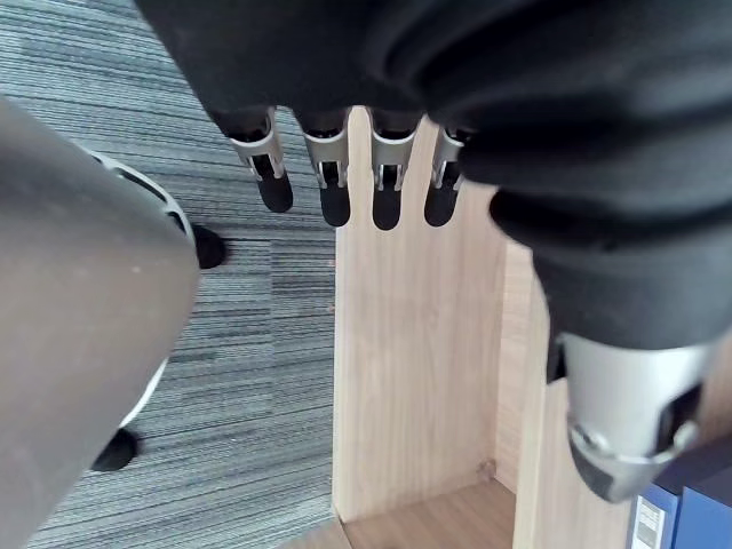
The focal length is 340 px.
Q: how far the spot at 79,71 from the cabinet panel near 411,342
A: 64.7 centimeters
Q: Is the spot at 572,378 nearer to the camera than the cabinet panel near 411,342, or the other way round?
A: the spot at 572,378
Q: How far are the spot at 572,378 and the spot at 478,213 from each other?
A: 65.7 centimeters
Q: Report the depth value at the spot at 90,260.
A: 12.5 centimeters
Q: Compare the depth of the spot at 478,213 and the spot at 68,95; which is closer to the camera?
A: the spot at 68,95
